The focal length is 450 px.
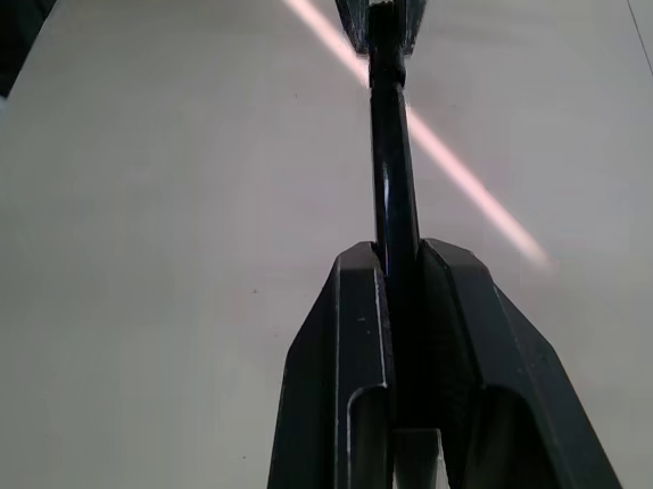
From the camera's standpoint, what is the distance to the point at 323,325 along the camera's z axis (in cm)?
6.9

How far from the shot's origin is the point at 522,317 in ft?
0.219

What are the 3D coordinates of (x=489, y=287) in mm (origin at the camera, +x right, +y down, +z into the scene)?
(25, 7, 70)

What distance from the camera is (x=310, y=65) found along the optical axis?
0.259m

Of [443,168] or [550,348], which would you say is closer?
[550,348]

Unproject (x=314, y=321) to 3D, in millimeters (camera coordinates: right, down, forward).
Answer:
(-2, 12, 71)

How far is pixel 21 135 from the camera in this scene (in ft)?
0.703

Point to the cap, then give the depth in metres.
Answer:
[386,35], 0.113 metres

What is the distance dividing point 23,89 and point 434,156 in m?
0.215

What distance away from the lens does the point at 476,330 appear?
63 mm

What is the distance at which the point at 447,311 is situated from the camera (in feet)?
0.228

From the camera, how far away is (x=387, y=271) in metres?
0.087

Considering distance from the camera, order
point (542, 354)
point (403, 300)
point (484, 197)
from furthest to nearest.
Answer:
point (484, 197)
point (403, 300)
point (542, 354)

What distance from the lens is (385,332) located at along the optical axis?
0.211ft

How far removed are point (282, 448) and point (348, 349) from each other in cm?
1.5

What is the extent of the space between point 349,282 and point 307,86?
20.3 centimetres

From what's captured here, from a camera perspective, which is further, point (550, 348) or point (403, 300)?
point (403, 300)

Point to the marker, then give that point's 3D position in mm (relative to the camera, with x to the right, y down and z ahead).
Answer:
(394, 179), at (15, -14, 99)
